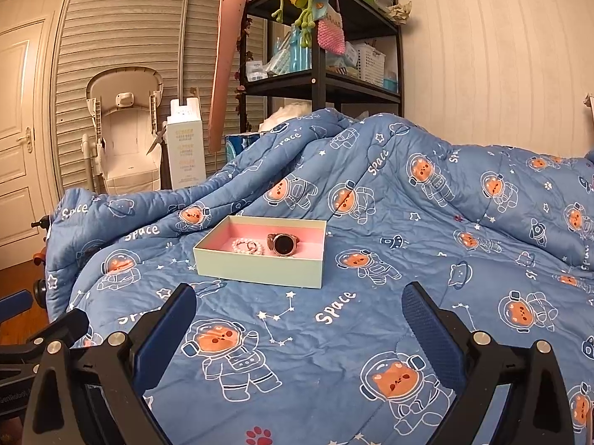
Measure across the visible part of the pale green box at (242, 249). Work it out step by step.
True size ≈ 22.3 cm
Opposite edges: (194, 246), (323, 254)
Size in pixels = √((323 − 194)² + (254 − 246)²) = 129 px
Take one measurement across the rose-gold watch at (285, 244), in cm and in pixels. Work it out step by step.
True size ≈ 5.3 cm
Opposite edges: (267, 244), (297, 244)
Size in pixels = 297 − 267 = 30 px
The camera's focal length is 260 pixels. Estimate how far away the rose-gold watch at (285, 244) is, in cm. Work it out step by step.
Distance from the camera = focal length × true size / size in pixels = 260 × 5.3 / 30 = 45.9 cm
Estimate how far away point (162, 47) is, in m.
1.244
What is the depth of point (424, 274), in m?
0.374
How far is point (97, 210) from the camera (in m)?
0.377
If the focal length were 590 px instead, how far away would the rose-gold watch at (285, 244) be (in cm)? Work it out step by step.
Distance from the camera = focal length × true size / size in pixels = 590 × 5.3 / 30 = 104.2 cm
